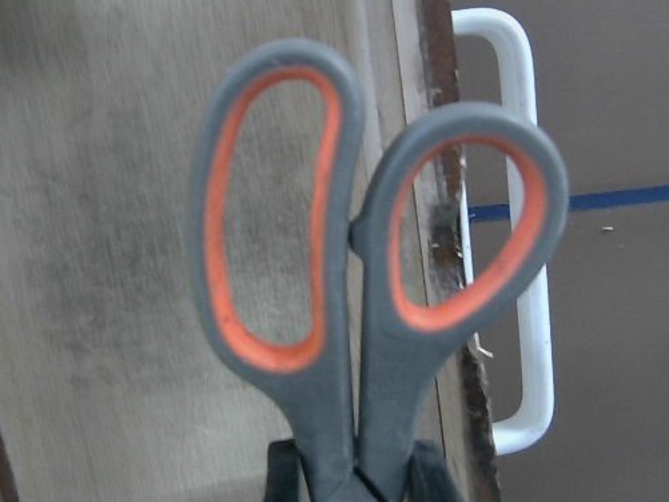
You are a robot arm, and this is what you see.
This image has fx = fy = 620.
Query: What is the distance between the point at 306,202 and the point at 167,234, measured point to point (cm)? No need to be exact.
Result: It comes to 6 cm.
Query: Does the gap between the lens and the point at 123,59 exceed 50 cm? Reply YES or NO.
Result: NO
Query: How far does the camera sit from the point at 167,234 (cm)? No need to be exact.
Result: The camera is 25 cm from the point at 167,234.
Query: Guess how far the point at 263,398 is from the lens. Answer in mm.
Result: 268 mm or so.
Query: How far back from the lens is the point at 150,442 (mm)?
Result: 266 mm or so.
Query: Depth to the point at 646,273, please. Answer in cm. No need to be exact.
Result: About 40 cm from the camera.
